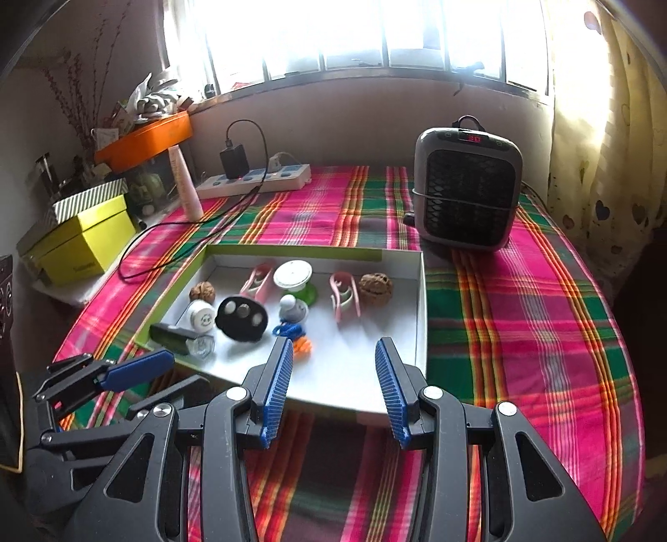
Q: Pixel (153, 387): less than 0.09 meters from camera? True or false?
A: False.
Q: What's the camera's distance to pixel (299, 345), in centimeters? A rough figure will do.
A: Its depth is about 20 centimeters.
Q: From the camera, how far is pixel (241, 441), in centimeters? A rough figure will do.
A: 7 centimeters from the camera.
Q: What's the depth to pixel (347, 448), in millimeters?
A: 143 millimeters, roughly.
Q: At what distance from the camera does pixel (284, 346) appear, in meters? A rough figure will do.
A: 0.11 meters, roughly.
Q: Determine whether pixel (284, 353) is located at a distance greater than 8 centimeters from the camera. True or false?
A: True.
